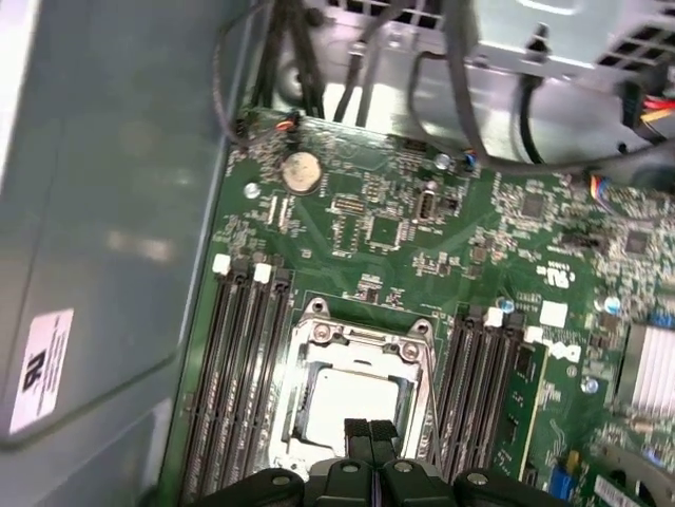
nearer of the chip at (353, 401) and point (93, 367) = point (93, 367)
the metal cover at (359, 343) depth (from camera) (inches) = 8.4
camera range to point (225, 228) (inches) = 8.6
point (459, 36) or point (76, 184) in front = point (76, 184)
